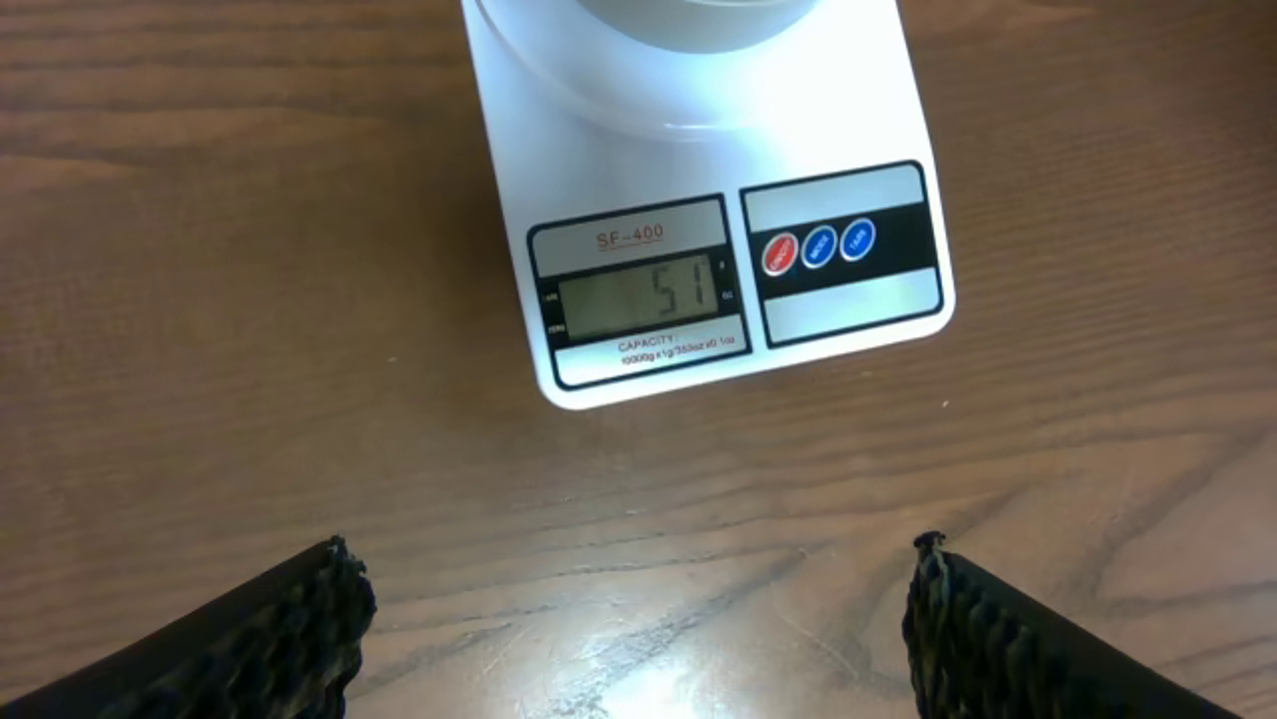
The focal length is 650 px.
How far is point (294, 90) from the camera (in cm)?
22.7
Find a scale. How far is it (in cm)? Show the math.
Pixel: (715, 162)
Opposite edges: (504, 208), (925, 126)
Size in pixels = √((925 - 504)² + (208 - 126)²) = 429 px
Actual size ≈ 15.0 cm
Distance from the camera = focal length × actual size / size in pixels = 650 × 15.0 / 429 = 22.7 cm
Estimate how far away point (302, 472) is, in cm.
21.7
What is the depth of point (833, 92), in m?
0.224
